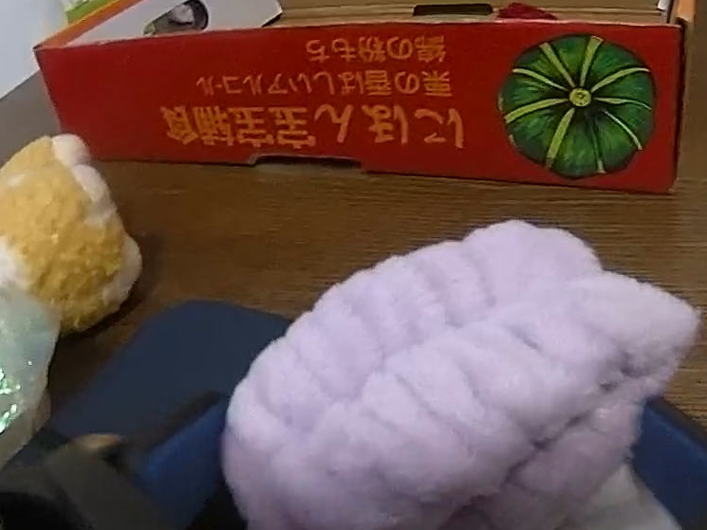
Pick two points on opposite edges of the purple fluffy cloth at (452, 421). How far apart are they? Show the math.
Real size ~ 6.1 cm
Edges: (325, 294), (557, 527)
Apparent size = sqrt((557 - 325)**2 + (527 - 294)**2) = 329 px
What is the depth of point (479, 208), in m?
0.273
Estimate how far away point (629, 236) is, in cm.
24.7
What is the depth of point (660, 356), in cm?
12.0
